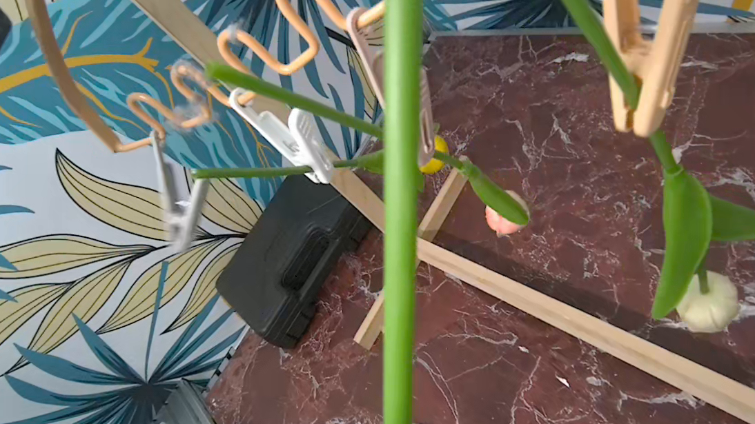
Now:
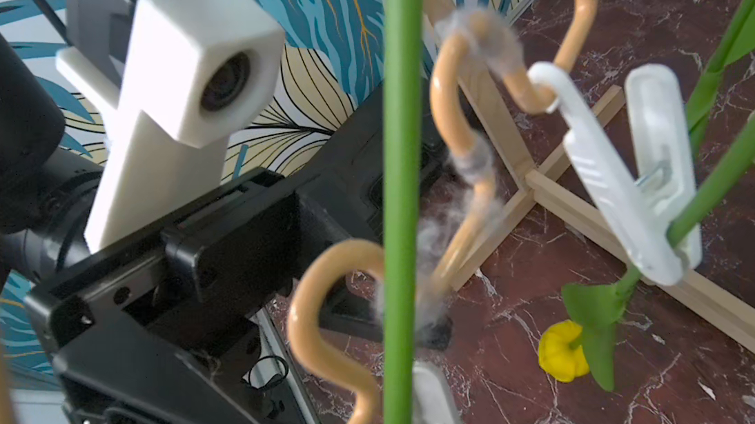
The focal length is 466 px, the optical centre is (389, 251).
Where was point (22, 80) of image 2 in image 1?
moved
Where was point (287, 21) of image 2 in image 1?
[188, 150]
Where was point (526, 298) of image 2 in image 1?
[424, 342]
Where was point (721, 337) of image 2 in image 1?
[566, 336]
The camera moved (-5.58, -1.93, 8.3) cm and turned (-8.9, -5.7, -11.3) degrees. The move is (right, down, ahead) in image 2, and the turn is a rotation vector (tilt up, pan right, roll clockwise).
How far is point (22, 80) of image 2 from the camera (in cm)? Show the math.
Match in image 1: it moved, so can't triangulate
Depth ≈ 16.7 cm
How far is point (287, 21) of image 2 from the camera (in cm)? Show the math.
Match in image 1: (188, 150)
Lens distortion: small, but non-square pixels can throw off triangulation
Depth ≈ 60.0 cm
